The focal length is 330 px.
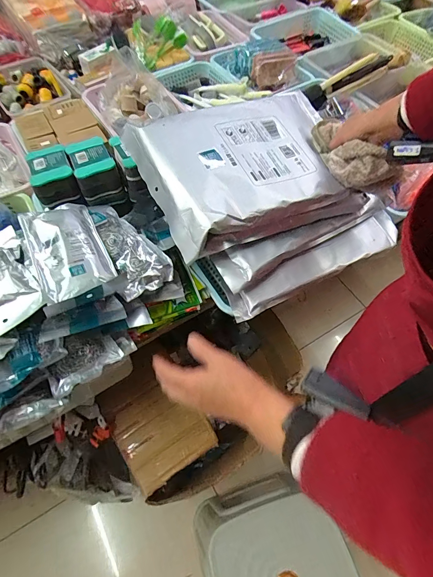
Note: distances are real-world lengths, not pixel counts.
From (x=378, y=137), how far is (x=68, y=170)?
1.859ft

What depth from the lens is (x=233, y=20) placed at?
123.3 centimetres

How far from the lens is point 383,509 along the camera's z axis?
228 mm

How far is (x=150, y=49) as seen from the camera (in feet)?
3.452

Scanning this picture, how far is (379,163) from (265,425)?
44.9 cm

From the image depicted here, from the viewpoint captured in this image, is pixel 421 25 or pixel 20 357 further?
pixel 421 25

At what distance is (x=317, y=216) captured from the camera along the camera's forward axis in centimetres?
60.3

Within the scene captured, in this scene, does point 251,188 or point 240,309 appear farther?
point 240,309

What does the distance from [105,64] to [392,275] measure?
1190 millimetres

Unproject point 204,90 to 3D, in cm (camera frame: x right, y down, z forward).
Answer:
(-3.7, -61.1, 100.4)

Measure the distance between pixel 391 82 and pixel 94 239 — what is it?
1.131m

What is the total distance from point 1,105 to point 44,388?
37.35 inches

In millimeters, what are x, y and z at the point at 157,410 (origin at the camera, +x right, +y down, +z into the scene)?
(-130, 270, 723)

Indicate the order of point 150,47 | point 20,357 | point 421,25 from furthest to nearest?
point 421,25
point 150,47
point 20,357

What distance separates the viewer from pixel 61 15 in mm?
1105

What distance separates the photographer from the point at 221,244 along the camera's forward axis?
54.4cm

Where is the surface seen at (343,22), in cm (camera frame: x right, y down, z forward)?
(48.5, -101.3, 124.2)

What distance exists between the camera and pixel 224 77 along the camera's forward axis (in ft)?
3.392

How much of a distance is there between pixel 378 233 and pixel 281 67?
0.655 metres

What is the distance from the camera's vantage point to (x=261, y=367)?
1.031m

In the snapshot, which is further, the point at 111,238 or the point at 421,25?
the point at 421,25

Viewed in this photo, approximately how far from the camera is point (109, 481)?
844 millimetres

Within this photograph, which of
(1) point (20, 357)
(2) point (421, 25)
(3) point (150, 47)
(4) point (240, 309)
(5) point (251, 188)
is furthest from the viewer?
(2) point (421, 25)
